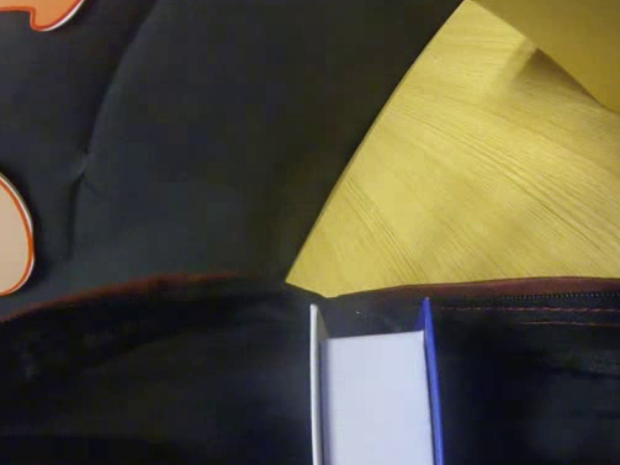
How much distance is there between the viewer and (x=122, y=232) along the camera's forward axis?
45.0 centimetres

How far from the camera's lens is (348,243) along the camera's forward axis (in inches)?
17.75

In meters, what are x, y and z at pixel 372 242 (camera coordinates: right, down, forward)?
(0.064, 0.011, 0.406)

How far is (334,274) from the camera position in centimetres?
45.9

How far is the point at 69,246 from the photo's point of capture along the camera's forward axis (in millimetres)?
432

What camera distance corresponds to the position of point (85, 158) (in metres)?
0.38

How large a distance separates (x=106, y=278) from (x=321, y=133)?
343mm

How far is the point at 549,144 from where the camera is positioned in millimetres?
236

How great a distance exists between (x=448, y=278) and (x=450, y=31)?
1.137ft

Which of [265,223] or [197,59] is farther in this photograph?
[265,223]

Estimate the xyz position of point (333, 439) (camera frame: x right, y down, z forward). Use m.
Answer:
(0.006, 0.069, 0.103)

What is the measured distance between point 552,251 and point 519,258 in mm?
27

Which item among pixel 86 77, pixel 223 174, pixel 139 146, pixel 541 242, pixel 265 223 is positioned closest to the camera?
pixel 541 242

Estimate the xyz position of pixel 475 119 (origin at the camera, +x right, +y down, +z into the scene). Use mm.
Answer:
(138, -122, 318)

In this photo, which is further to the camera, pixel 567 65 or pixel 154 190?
pixel 154 190

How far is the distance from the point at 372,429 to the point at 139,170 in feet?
1.32

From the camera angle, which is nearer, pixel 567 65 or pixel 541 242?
pixel 567 65

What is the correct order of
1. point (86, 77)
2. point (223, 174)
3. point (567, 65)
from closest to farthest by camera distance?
point (567, 65), point (86, 77), point (223, 174)

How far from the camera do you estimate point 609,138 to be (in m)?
0.19

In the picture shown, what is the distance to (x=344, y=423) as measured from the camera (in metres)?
0.10

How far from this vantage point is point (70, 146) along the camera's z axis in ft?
1.18

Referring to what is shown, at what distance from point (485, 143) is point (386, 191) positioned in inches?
5.27

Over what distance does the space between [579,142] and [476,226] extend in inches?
4.28
